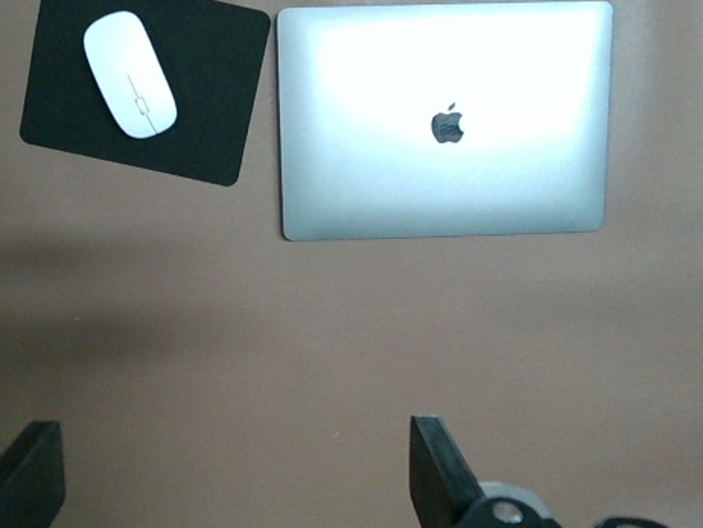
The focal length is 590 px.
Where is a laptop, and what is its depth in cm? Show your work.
Position in the image: (435, 119)
Endpoints: (281, 124), (608, 117)
Apparent size = √((608 - 281)² + (124 - 117)²) = 327 px
Physical size ≈ 30.1 cm
Depth = focal length × physical size / apparent size = 590 × 30.1 / 327 = 54.3 cm
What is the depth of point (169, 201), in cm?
54.7
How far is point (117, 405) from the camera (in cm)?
57.3
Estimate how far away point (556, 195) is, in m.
0.55
